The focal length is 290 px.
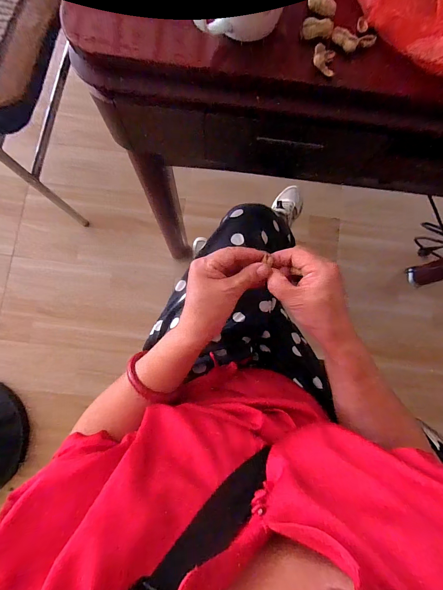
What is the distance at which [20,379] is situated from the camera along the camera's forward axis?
1.016 metres

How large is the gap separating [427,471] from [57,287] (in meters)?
1.148

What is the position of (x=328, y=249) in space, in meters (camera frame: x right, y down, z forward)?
(0.406, -0.172, 1.097)

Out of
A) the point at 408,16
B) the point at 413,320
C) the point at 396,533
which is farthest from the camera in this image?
the point at 413,320

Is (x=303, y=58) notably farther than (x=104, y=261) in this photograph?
No

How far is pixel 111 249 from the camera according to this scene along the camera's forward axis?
3.488ft

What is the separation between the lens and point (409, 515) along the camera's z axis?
211mm

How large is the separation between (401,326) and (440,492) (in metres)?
1.056

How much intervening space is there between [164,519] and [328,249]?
1.049 metres

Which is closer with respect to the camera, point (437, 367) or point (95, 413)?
point (95, 413)

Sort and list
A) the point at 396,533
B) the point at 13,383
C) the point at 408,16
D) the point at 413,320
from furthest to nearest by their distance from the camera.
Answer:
the point at 413,320
the point at 13,383
the point at 408,16
the point at 396,533

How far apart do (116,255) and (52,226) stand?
256 millimetres

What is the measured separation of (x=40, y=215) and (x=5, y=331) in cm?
42.9

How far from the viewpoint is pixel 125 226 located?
1.067 m

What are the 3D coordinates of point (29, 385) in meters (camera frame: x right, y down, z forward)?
(-0.679, 0.320, 1.025)

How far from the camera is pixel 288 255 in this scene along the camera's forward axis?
31.5cm

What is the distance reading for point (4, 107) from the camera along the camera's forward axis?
0.643 m

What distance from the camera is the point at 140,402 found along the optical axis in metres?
0.333

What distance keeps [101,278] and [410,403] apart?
1.362m

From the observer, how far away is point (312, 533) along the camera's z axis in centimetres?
18.7

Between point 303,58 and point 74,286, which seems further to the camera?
point 74,286

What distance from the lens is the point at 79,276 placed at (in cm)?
108.2

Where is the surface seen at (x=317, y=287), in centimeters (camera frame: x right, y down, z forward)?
(9.6, -0.7, 29.0)
